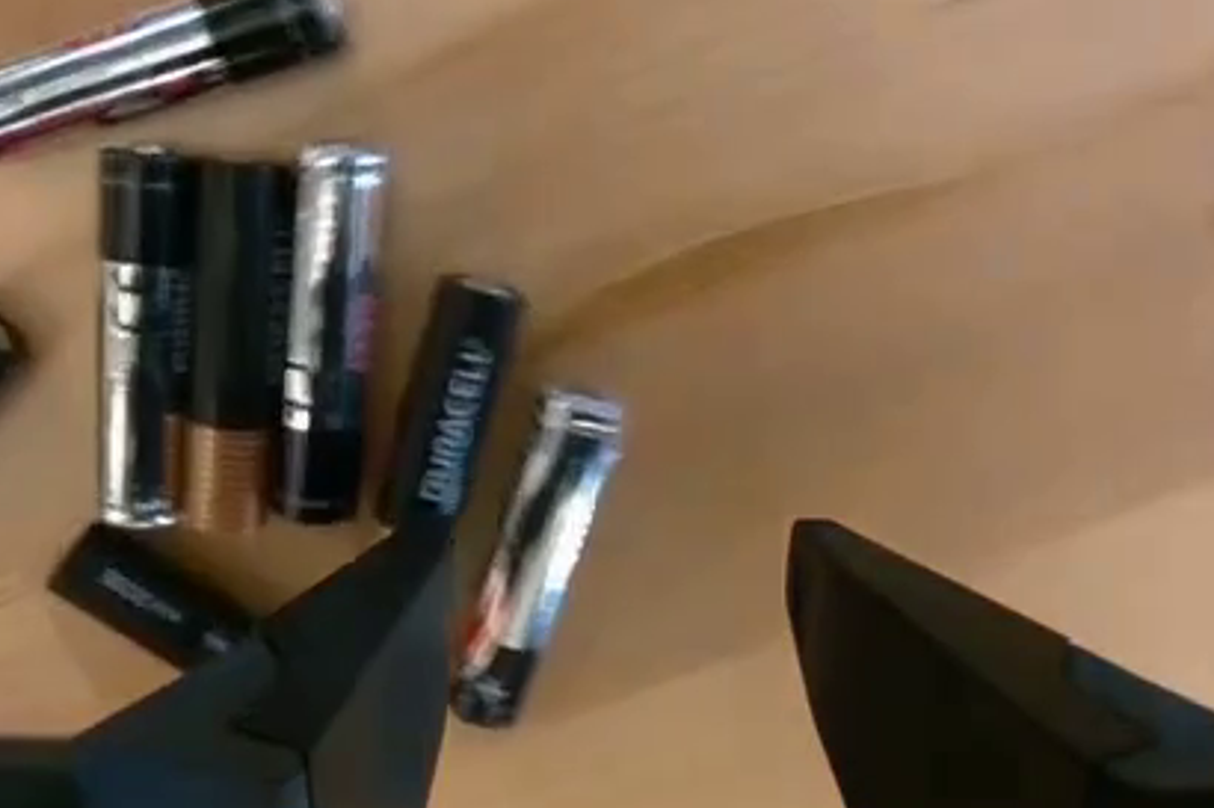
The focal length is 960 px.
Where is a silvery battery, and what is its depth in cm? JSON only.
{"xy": [528, 549], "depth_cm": 11.3}
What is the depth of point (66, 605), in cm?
12.3
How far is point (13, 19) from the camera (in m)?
0.10
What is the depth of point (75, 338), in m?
0.11
